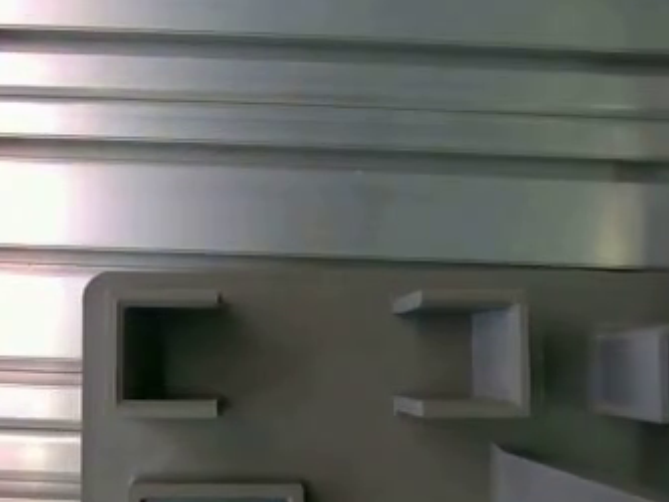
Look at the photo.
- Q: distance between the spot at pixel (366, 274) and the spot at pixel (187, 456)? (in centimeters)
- Approx. 8.8 centimeters.
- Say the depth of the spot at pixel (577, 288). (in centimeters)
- Approx. 28.9 centimeters.
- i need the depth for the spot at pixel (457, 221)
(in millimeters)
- Approx. 292 millimeters.
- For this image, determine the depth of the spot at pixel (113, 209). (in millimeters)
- Approx. 277 millimeters.
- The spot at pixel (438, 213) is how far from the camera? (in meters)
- Approx. 0.291 meters.
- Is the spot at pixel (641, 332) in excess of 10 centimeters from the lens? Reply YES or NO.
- YES.
